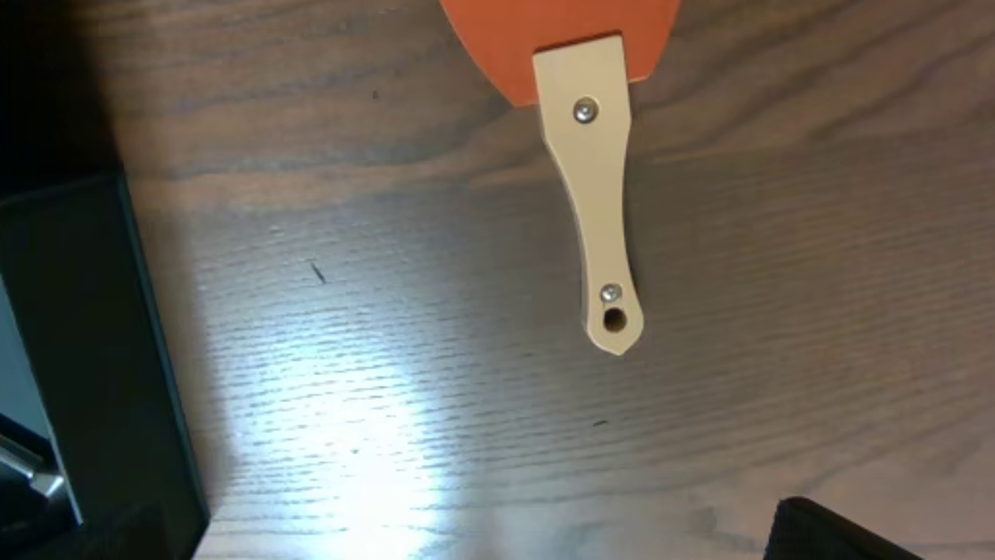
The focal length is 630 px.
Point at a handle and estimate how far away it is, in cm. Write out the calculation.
Pixel: (578, 70)
Opposite edges: (577, 45), (619, 355)
Apparent size = √((619 − 577)² + (355 − 45)²) = 313 px
True size ≈ 12.7 cm
Depth = focal length × true size / apparent size = 630 × 12.7 / 313 = 25.6 cm
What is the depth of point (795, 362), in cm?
29.5
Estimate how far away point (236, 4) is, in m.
0.238
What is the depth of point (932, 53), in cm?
24.8
